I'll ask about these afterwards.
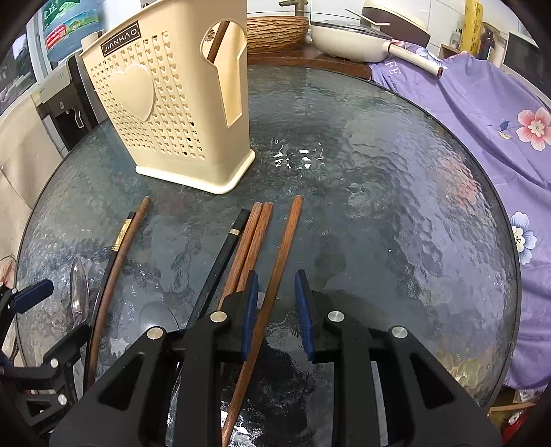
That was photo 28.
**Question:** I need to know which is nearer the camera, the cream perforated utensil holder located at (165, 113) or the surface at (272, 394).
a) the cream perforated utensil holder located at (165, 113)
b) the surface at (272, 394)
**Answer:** b) the surface at (272, 394)

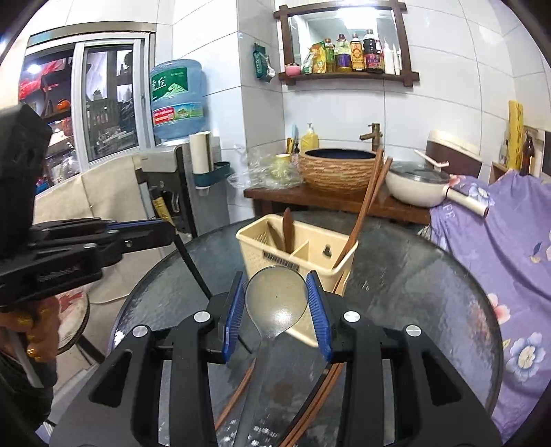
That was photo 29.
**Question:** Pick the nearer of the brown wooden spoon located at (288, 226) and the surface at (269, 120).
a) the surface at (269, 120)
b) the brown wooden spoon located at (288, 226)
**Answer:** b) the brown wooden spoon located at (288, 226)

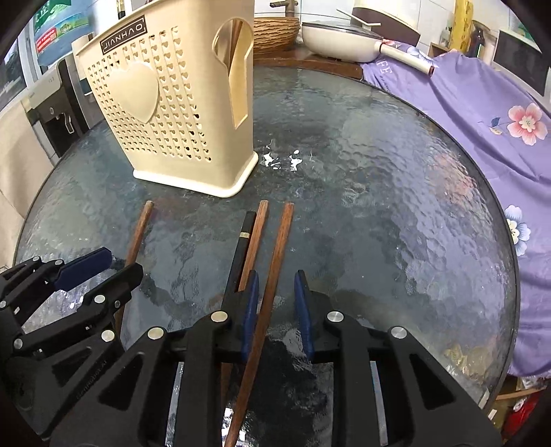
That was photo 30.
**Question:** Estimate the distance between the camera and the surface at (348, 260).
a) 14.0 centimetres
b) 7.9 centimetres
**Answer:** a) 14.0 centimetres

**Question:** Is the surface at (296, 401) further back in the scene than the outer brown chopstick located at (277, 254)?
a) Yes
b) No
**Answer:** b) No

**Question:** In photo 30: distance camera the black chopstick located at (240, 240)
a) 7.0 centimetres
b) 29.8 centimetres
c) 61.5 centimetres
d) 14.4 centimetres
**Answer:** d) 14.4 centimetres

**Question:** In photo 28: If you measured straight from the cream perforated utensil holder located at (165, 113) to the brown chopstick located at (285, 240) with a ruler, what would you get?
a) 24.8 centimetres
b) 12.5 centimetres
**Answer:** b) 12.5 centimetres

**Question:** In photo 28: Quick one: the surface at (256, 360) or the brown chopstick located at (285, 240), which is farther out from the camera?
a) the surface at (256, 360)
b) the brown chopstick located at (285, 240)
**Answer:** b) the brown chopstick located at (285, 240)

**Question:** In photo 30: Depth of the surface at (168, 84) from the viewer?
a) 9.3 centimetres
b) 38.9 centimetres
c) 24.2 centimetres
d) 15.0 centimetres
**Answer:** a) 9.3 centimetres

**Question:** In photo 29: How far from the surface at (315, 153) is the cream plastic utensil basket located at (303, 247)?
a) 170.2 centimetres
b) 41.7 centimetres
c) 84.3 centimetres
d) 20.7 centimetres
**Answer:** c) 84.3 centimetres

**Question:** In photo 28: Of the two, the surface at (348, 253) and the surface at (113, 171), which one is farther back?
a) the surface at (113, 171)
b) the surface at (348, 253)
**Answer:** a) the surface at (113, 171)

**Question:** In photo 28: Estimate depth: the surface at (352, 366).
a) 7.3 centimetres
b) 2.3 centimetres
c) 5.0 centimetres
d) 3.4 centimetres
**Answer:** c) 5.0 centimetres

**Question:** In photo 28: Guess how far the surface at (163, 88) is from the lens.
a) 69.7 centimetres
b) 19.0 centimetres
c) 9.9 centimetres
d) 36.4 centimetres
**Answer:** c) 9.9 centimetres

